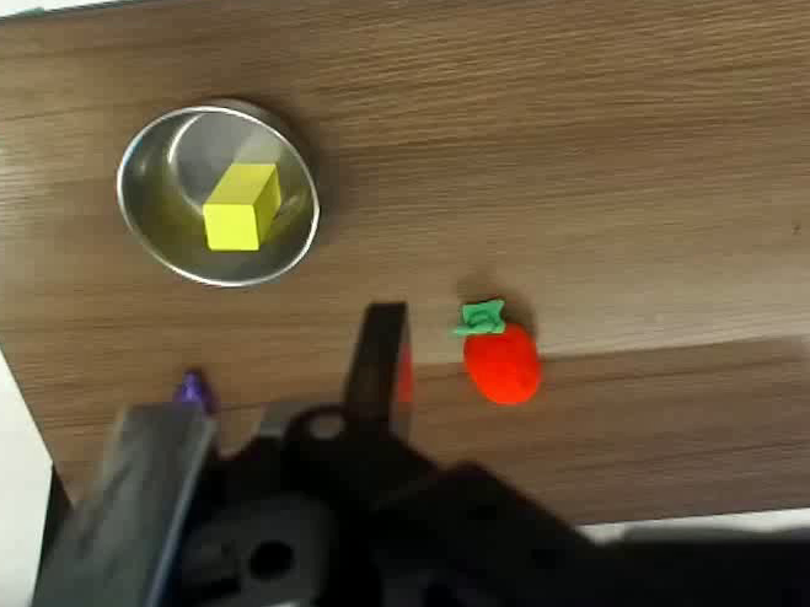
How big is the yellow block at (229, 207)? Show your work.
Physical size ≈ 4.5 cm
Edges: (203, 207), (277, 207)
Size in pixels = 277 - 203 = 74 px
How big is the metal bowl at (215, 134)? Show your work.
Physical size ≈ 11.7 cm
Edges: (128, 226), (309, 166)
Size in pixels = sqrt((309 - 128)^2 + (226 - 166)^2) = 191 px
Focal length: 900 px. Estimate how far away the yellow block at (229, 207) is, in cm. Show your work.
Depth = focal length * physical size / size in pixels = 900 * 4.5 / 74 = 54.7 cm
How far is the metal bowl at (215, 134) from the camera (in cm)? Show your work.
Depth = focal length * physical size / size in pixels = 900 * 11.7 / 191 = 55.1 cm
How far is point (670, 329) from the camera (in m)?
0.633
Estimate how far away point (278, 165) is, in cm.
57.5
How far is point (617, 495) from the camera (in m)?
0.711
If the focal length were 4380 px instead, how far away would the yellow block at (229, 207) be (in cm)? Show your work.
Depth = focal length * physical size / size in pixels = 4380 * 4.5 / 74 = 266.4 cm
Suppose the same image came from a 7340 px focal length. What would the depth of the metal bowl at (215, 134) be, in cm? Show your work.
Depth = focal length * physical size / size in pixels = 7340 * 11.7 / 191 = 449.6 cm
